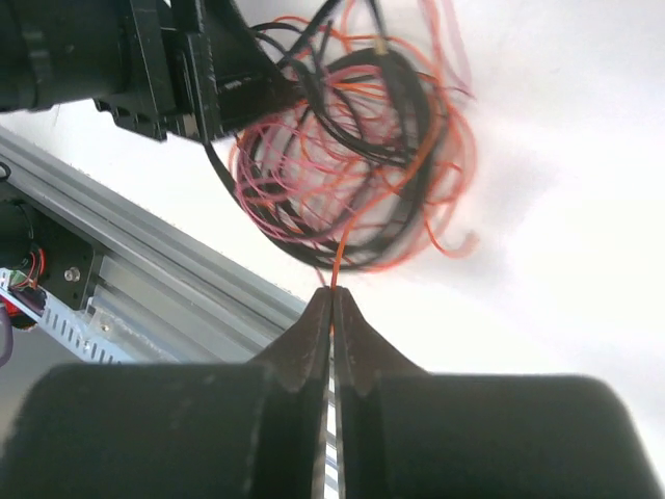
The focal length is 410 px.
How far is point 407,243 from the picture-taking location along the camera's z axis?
26.3cm

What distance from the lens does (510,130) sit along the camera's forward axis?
0.235 meters

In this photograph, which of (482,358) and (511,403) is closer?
(511,403)

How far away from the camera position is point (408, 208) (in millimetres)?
255

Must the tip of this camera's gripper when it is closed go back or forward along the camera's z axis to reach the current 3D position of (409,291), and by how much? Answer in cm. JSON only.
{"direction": "forward", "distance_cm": 11.6}

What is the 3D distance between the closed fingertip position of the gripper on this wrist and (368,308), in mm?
132

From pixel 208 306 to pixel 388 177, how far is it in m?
0.178

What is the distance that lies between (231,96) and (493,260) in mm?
178

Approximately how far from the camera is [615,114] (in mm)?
215

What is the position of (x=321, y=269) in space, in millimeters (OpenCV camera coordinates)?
(-9, 11, 287)

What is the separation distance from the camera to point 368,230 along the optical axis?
27.0 centimetres

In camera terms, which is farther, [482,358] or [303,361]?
[482,358]

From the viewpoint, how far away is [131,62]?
179 mm

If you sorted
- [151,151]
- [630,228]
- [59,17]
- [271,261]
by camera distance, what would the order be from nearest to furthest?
[59,17] < [630,228] < [271,261] < [151,151]

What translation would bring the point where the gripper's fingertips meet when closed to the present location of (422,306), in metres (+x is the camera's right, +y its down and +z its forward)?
(0.059, 0.016, 0.114)

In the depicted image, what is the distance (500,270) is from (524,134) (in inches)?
3.16

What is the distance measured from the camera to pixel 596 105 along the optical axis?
0.218 metres

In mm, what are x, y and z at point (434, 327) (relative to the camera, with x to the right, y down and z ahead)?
(65, 47, 262)

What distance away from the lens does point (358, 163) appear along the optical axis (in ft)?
0.872

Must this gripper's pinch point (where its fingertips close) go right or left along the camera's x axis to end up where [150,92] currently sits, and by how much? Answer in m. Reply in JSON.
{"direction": "left", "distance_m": 0.081}

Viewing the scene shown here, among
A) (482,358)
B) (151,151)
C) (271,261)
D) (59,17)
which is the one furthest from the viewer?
(151,151)

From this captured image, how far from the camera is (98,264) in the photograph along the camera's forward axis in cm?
36.5

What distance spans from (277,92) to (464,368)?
0.686 feet

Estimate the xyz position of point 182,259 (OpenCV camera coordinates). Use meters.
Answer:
(-0.126, 0.004, 0.336)

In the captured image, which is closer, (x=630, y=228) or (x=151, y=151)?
(x=630, y=228)

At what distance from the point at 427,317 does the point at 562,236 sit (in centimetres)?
9.3

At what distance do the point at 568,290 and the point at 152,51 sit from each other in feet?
0.809
